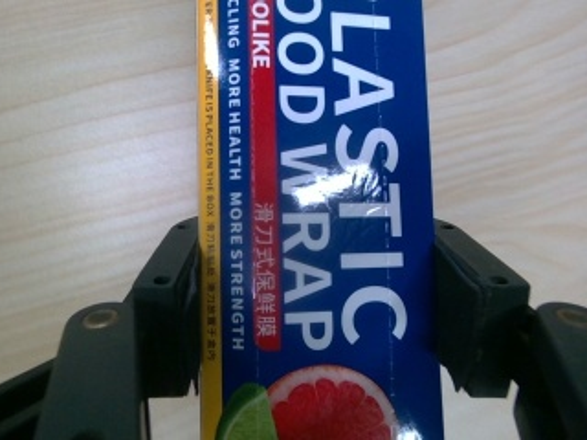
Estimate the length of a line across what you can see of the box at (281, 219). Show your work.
Real size ≈ 5.2 cm
Endpoints: (200, 220), (431, 218)
Size in the image = √((431 - 200)² + (220 - 218)²) = 231 px
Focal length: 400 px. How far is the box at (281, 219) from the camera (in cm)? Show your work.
Depth = focal length × real size / size in the image = 400 × 5.2 / 231 = 9.0 cm
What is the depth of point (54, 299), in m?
0.16
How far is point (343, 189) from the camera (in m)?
0.09
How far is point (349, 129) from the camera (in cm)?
9.1
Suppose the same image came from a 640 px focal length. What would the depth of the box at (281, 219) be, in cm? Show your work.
Depth = focal length × real size / size in the image = 640 × 5.2 / 231 = 14.4 cm
